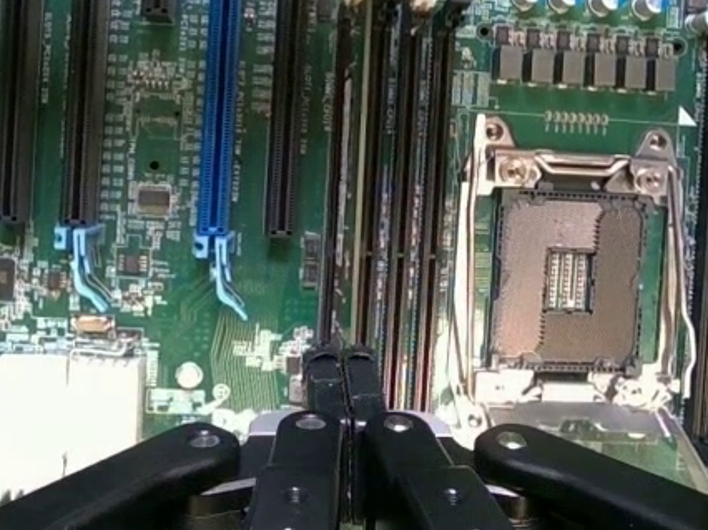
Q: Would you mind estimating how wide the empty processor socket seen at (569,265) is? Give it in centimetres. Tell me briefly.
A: Best guess: 4.9 centimetres.
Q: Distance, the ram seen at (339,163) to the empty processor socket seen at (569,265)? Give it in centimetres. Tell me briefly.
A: It comes to 8.3 centimetres.
